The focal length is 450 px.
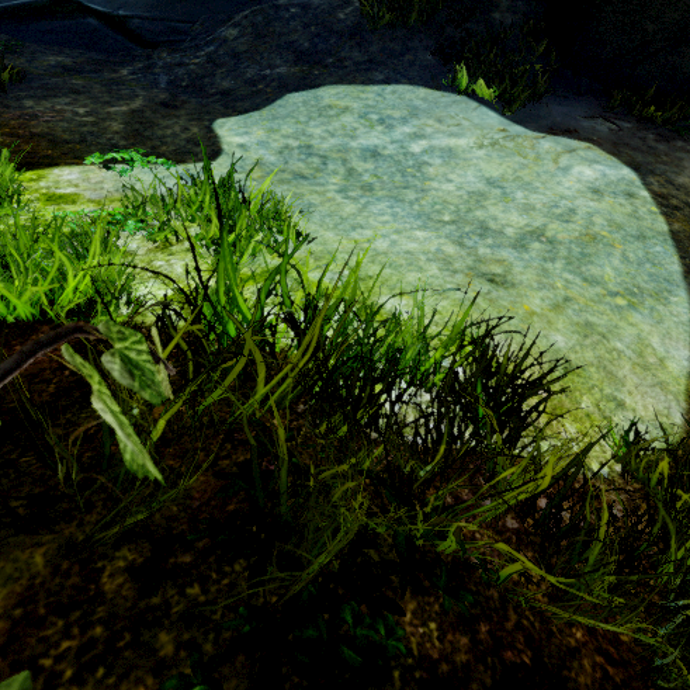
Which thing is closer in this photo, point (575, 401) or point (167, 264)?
point (575, 401)

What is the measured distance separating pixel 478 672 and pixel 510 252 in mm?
2496

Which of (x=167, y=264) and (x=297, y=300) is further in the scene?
(x=167, y=264)

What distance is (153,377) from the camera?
0.52m

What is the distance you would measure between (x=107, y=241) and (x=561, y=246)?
8.99 ft

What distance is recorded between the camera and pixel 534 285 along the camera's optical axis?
2601mm

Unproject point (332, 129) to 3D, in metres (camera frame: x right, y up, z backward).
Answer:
(-0.13, 2.26, -4.50)

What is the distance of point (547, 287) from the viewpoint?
8.55 ft

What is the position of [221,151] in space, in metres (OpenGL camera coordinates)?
(-1.14, 1.81, -4.04)

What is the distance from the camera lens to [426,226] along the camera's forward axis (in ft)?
10.6

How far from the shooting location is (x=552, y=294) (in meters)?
2.56

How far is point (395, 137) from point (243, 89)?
7.22 ft

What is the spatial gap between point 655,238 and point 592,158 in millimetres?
1431

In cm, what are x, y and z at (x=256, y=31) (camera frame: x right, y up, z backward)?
(-129, 456, -616)

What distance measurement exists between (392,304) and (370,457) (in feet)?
4.09

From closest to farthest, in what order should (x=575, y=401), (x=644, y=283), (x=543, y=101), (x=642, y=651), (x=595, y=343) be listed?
(x=642, y=651) → (x=575, y=401) → (x=595, y=343) → (x=644, y=283) → (x=543, y=101)

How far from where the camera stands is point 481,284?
2556mm

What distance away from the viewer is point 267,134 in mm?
4345

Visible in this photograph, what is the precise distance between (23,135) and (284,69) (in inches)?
127

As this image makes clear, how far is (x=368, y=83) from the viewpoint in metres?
5.32

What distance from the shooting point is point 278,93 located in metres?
5.20

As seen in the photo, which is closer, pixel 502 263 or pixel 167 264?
pixel 167 264

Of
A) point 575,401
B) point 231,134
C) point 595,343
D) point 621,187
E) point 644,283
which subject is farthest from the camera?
point 231,134
